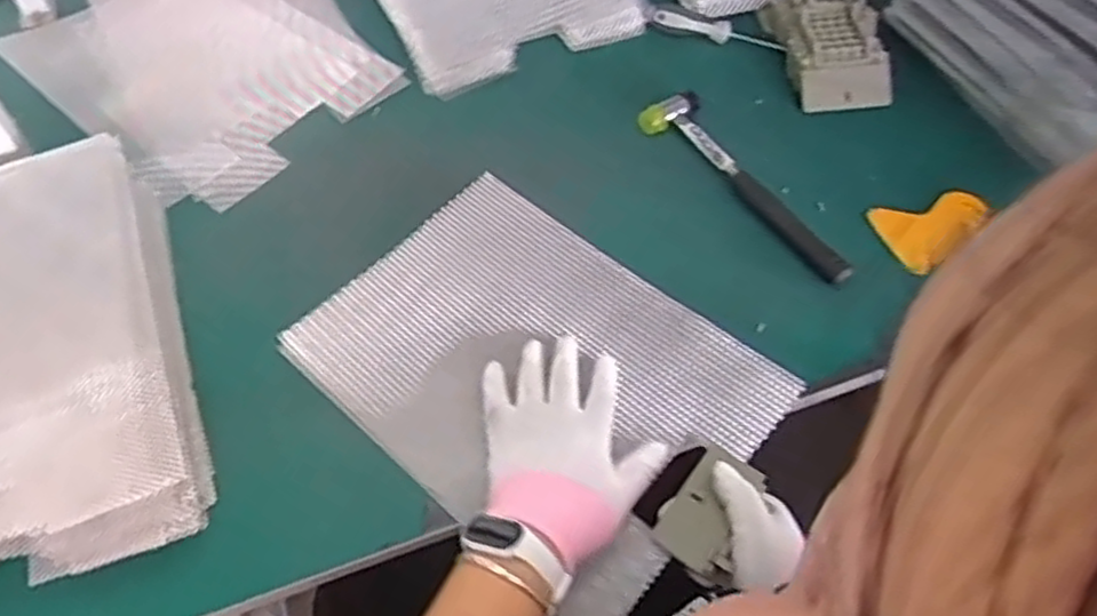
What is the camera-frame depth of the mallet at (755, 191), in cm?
73.0
